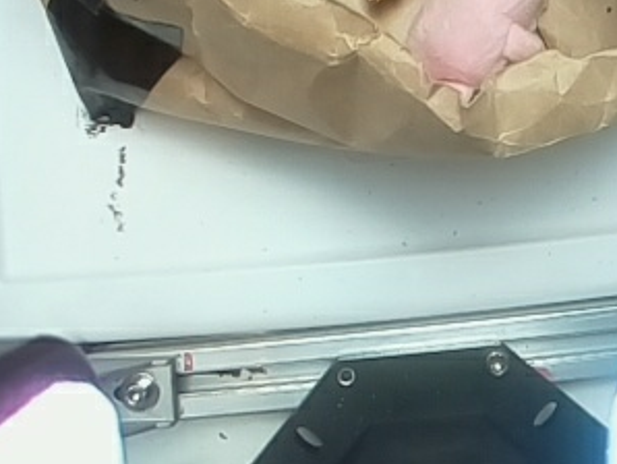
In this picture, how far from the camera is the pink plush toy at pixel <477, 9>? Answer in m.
0.247 m
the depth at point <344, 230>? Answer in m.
0.290 m
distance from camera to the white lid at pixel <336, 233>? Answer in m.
0.290 m
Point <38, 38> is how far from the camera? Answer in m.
0.297 m
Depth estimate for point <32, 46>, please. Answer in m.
0.298 m
